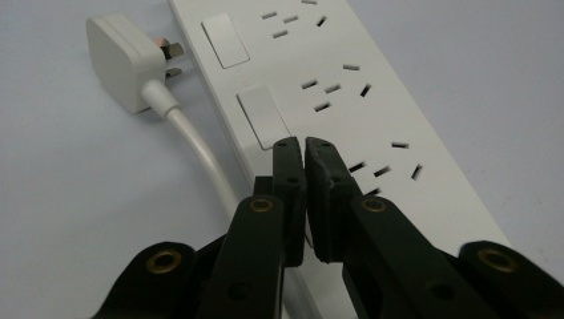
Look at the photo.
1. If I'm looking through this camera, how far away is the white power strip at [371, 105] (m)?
0.132 m.
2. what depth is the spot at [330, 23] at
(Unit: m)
0.146 m.
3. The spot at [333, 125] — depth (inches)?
5.0 in.
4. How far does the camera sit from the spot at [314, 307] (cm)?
10.2 cm.
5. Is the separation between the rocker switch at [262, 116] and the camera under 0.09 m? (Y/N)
N.
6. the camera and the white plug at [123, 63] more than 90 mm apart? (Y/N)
Y.
